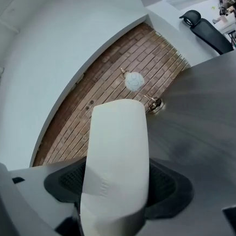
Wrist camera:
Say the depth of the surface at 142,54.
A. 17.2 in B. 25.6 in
B
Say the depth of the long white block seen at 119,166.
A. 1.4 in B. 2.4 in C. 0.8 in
B
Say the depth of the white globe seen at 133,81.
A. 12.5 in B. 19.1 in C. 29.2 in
B
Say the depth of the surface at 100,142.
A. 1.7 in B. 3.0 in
B
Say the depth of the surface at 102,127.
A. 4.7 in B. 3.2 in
B
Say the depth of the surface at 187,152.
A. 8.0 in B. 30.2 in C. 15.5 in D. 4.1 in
A
